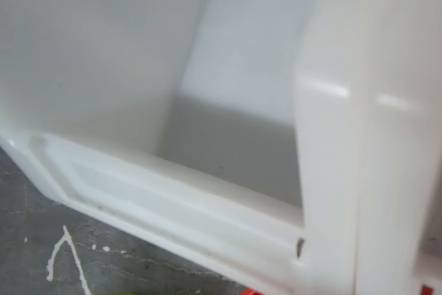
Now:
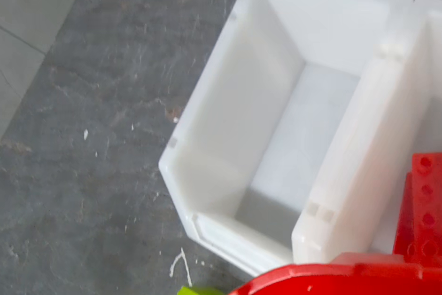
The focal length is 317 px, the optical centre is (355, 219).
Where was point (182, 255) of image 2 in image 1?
[66, 239]
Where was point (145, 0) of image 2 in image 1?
out of view
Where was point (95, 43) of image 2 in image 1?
out of view
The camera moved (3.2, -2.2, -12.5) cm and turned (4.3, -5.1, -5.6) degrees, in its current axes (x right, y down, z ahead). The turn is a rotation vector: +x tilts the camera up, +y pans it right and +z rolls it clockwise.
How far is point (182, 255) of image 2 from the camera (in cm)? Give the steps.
Match in image 1: (66, 239)
Lens distortion: small
Without the rotation = (66, 239) rotated by (-4.3, 5.1, 5.6) degrees = (111, 236)
Parallax in x = 111 − 182 = -71 px
Pixels from centre = 111 − 355 = -244 px
Depth = (focal length × move right − pixels from centre × move ahead) / parallax = (317 × 3.2 − (-244) × (-12.5)) / (-71) = (1014.4 − 3050) / (-71) = -2035.6 / (-71) = 28.7 cm
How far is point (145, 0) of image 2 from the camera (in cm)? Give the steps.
Match in image 1: out of view, so can't triangulate
Estimated depth ≈ 37.3 cm
